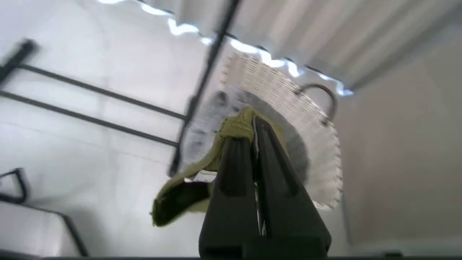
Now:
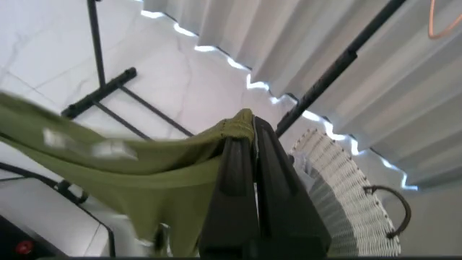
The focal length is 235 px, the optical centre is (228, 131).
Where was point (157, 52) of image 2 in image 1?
[53, 14]
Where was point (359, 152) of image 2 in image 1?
[299, 74]
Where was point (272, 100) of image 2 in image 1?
[203, 40]
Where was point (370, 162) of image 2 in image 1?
[309, 79]
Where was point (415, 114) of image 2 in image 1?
[338, 22]
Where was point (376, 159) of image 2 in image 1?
[314, 75]
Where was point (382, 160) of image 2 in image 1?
[320, 75]
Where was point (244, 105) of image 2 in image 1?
[176, 54]
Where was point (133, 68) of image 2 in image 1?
[30, 40]
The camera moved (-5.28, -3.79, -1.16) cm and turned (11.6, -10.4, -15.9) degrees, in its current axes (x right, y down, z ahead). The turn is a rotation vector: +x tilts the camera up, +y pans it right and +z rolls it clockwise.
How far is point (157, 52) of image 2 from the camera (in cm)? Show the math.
Match in image 1: (53, 14)
Lens distortion: small
Without the rotation = (53, 14) rotated by (-11.6, 10.4, 15.9) degrees = (148, 46)
Parallax in x = 148 - 157 = -9 px, too small to triangulate
Depth ≈ 133.1 cm
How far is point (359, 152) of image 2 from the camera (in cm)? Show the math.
Match in image 1: (299, 74)
Lens distortion: small
Without the rotation = (299, 74) rotated by (-11.6, 10.4, 15.9) degrees = (354, 148)
Parallax in x = 354 - 359 = -5 px, too small to triangulate
Depth ≈ 147.7 cm
